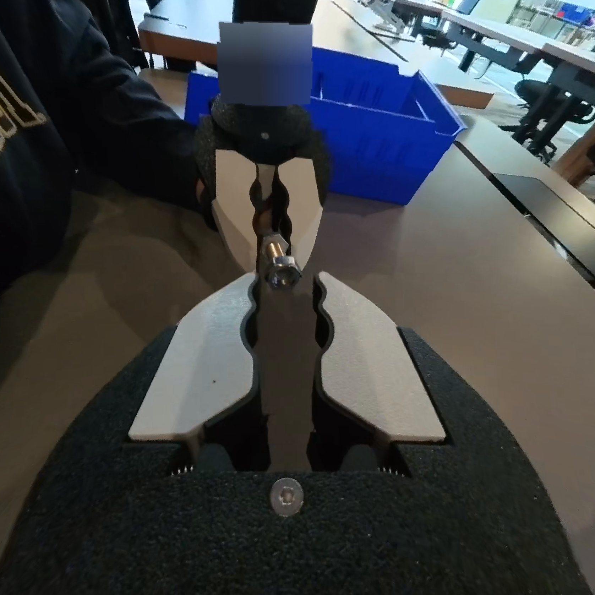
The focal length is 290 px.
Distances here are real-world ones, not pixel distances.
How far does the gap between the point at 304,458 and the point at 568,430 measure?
20.7 cm

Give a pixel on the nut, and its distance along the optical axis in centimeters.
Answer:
[283, 277], 14.2 centimeters

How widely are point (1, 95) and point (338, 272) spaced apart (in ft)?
0.937

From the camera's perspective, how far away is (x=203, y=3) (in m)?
0.735

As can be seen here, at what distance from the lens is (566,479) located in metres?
0.201

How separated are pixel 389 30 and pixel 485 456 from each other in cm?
131.7

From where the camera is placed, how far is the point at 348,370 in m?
0.077

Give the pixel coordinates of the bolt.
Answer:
(272, 252)

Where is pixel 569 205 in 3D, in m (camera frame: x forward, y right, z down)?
(0.478, 0.436, -0.148)

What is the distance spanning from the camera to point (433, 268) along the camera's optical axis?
0.317 meters

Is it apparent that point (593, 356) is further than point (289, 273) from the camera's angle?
Yes

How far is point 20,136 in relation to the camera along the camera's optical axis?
20.2 centimetres

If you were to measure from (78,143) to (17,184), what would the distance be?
141mm

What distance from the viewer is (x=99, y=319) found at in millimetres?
209

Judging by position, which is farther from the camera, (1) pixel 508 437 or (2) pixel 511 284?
(2) pixel 511 284

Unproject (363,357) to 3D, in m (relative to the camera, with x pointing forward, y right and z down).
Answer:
(0.081, 0.018, 0.017)

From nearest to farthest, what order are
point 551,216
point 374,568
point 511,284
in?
point 374,568
point 511,284
point 551,216

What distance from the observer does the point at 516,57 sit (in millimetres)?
1875

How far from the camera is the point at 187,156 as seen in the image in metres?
0.274
